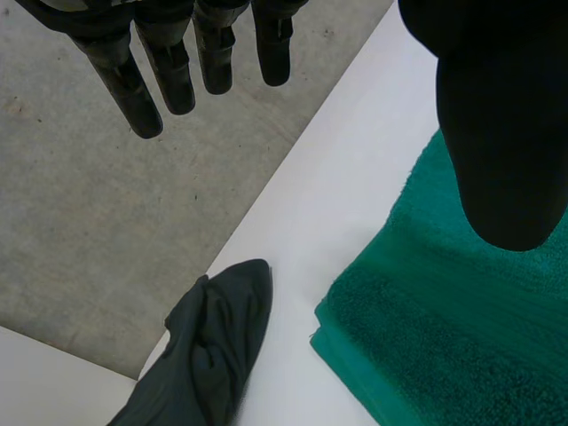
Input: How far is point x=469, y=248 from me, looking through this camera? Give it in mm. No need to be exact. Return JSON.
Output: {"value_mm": 231}
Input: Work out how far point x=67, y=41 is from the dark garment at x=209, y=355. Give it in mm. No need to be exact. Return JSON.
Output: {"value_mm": 546}
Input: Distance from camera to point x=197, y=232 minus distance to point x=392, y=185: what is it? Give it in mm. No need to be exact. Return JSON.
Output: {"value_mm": 334}
